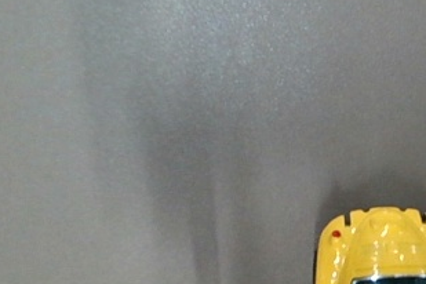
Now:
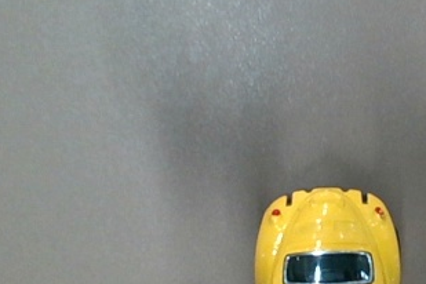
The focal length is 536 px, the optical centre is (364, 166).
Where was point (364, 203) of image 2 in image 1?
[424, 223]
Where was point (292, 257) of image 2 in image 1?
[360, 281]
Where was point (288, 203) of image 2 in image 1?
[347, 223]
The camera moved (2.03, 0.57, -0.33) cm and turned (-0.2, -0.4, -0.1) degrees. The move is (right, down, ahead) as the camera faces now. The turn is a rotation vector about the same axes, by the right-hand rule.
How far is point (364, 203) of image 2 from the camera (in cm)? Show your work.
In image 1: (424, 223)
Lens distortion: small
With the camera's turn undone = (424, 223) rotated by (0.2, 0.4, 0.1) degrees = (428, 221)
Parallax in x = 428 - 364 = 64 px
Pixels from centre = 428 - 364 = 64 px
Depth = (focal length · move right - pixels from centre · move ahead) / parallax = (536 · 2.03 - 64 · (-0.33)) / 64 = (1088.08 - (-21.12)) / 64 = 1109.2 / 64 = 17.3 cm
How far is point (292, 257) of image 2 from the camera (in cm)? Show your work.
In image 1: (360, 281)
Lens distortion: small
With the camera's turn undone = (360, 281) rotated by (0.2, 0.4, 0.1) degrees = (364, 279)
Parallax in x = 364 - 292 = 72 px
Pixels from centre = 364 - 364 = 0 px
Depth = (focal length · move right - pixels from centre · move ahead) / parallax = (536 · 2.03 - 0 · (-0.33)) / 72 = (1088.08 - 0) / 72 = 1088.08 / 72 = 15.1 cm
